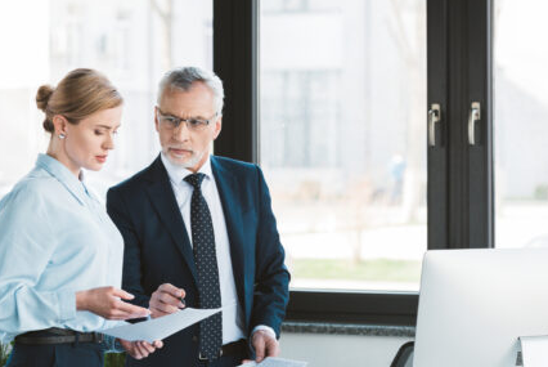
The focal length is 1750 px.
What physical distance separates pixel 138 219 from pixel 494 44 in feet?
6.59

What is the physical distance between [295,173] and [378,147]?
13.7 inches

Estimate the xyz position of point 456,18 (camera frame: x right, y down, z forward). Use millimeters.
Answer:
(624, -565, 5993)

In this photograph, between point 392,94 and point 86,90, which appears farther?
point 392,94

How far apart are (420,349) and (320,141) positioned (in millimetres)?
2817

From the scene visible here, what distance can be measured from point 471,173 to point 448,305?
2.47 metres

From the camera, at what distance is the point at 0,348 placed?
580 centimetres

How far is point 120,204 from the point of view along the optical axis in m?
4.45

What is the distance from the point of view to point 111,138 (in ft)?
13.8

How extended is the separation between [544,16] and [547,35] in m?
0.07

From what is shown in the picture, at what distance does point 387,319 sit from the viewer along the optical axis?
6093 mm

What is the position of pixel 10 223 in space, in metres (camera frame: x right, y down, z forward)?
(-0.58, 0.09, 3.84)

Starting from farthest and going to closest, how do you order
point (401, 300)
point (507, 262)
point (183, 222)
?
point (401, 300) > point (183, 222) > point (507, 262)

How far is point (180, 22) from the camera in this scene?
6.55m

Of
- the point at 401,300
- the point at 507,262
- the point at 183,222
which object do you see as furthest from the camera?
the point at 401,300

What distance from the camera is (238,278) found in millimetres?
4433

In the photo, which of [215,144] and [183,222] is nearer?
[183,222]

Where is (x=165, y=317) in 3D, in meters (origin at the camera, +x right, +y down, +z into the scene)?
(-0.23, 0.28, 3.72)

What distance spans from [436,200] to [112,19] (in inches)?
59.0

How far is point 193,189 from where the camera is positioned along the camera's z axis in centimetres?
447

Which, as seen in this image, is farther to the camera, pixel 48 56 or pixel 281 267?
pixel 48 56

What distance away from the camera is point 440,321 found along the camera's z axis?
11.6 feet

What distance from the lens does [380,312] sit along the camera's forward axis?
6115 mm
